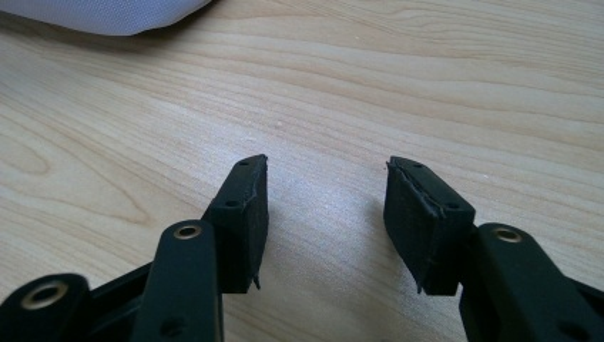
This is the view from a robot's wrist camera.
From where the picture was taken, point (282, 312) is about 93 mm away.
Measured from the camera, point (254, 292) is 96 mm away.
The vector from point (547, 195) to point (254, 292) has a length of 110 mm.
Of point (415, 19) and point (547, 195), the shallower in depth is point (547, 195).
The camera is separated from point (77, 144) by 125 mm.
